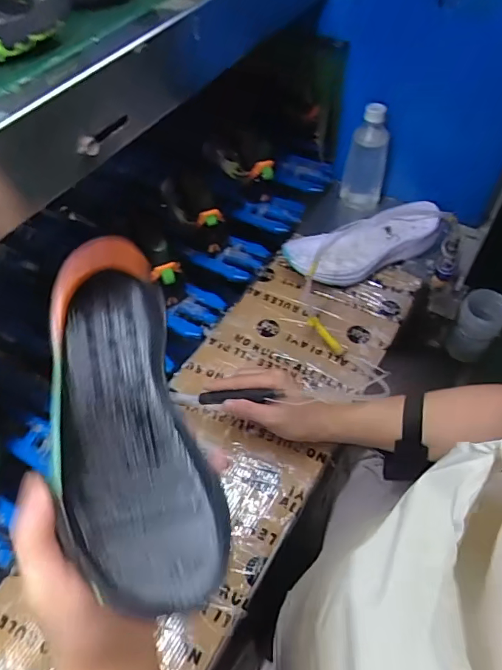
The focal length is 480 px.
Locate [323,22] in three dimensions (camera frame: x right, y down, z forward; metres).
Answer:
(0.107, -0.464, 0.709)

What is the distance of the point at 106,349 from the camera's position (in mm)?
345

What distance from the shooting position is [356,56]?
0.789m

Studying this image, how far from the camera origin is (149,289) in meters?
0.368

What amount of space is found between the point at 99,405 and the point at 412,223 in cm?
64.2

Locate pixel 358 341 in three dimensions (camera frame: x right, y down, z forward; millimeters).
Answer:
(160, 9, 707)

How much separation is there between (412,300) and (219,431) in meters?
0.370

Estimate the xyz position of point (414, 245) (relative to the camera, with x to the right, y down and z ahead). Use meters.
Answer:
(0.268, -0.147, 0.784)

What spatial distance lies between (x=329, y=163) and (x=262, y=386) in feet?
2.254

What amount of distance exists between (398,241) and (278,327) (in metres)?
0.259

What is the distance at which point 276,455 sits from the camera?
0.600m

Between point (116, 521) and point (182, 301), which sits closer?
point (116, 521)

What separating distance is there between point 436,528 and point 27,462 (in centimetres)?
54.9

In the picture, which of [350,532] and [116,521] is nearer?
[116,521]

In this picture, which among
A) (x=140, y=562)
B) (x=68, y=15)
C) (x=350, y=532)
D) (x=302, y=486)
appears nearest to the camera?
(x=140, y=562)

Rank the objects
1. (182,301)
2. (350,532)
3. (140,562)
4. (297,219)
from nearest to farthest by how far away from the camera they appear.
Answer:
(140,562)
(350,532)
(182,301)
(297,219)

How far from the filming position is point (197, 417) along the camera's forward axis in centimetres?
63.9

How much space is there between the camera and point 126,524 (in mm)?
291

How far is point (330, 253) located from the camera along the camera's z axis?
0.778m

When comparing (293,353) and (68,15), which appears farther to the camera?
(293,353)

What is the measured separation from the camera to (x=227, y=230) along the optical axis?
3.012 feet

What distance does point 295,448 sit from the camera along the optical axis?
602 millimetres

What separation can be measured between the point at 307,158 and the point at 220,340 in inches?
22.78
